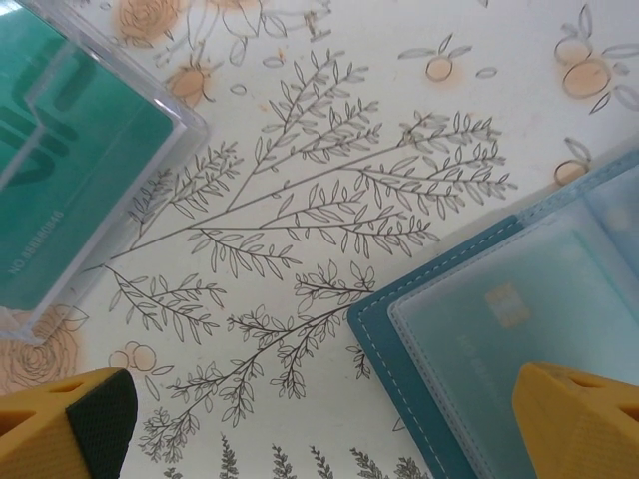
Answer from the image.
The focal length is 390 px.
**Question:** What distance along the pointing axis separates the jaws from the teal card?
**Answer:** around 5.5 cm

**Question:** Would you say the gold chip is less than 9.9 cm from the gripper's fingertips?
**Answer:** yes

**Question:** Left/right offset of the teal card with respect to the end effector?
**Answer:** left by 7.5 cm

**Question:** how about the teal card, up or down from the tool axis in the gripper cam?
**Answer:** up

